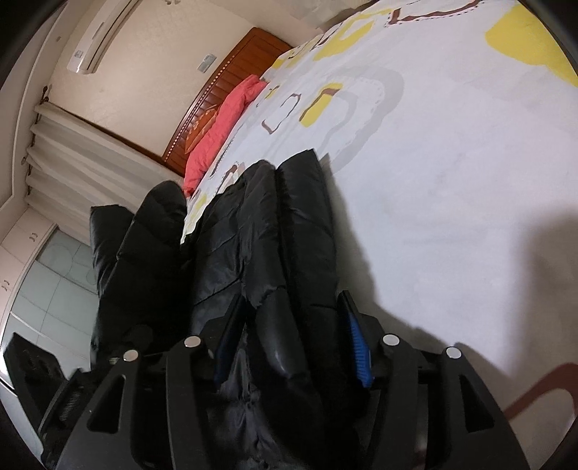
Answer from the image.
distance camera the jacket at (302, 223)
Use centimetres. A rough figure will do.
The depth is 13 centimetres.
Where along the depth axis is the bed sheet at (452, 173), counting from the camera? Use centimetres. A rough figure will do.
9 centimetres or so.
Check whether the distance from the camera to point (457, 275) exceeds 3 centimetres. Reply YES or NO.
YES
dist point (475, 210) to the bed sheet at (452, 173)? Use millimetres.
That's roughly 26 millimetres.
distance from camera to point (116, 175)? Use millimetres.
It's roughly 1474 millimetres from the lens.
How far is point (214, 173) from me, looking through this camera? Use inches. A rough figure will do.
Roughly 32 inches from the viewpoint.
